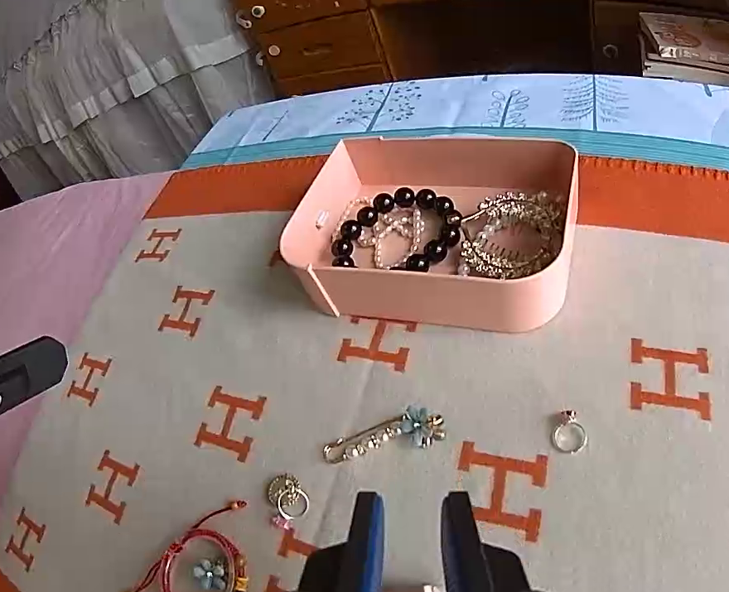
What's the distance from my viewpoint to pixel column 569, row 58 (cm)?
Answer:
about 122.6 centimetres
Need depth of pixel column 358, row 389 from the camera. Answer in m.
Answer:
about 0.293 metres
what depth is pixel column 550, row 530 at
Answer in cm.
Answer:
about 20.7 centimetres
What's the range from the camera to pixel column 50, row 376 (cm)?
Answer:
about 16.4 centimetres
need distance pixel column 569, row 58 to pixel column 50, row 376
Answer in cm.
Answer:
about 144.2 centimetres
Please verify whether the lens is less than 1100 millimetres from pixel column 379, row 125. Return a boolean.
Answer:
true
